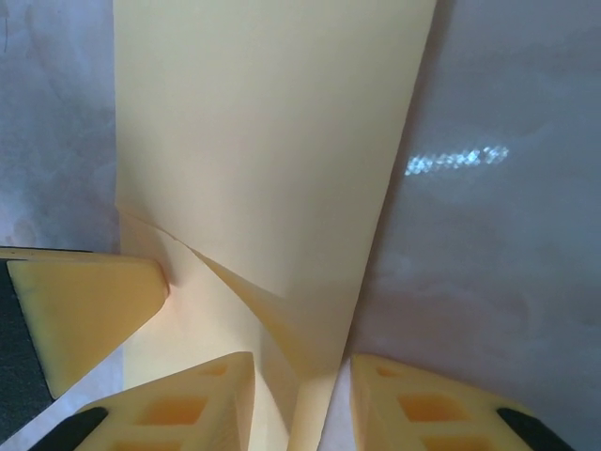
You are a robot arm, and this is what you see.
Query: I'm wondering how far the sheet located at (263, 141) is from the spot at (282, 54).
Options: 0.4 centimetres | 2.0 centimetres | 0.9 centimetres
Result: 2.0 centimetres
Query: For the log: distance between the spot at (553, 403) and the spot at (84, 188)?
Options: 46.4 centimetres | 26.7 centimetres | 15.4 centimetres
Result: 15.4 centimetres
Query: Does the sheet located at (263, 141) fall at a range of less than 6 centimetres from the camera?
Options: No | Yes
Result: No
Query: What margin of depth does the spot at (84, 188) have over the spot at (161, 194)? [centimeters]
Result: 2.5 centimetres
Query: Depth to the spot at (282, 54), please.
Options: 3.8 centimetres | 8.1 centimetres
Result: 8.1 centimetres
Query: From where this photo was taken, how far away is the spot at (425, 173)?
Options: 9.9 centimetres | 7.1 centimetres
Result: 7.1 centimetres
